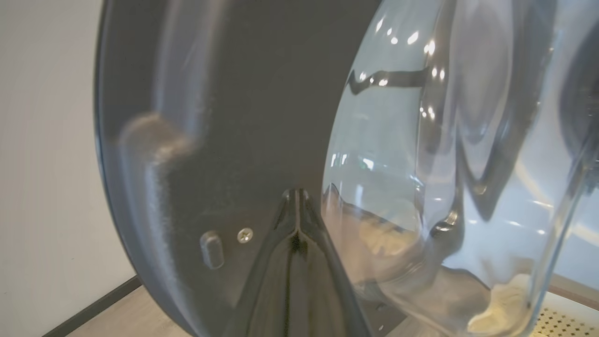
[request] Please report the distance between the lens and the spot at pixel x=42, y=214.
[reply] Roughly 48.1 cm.
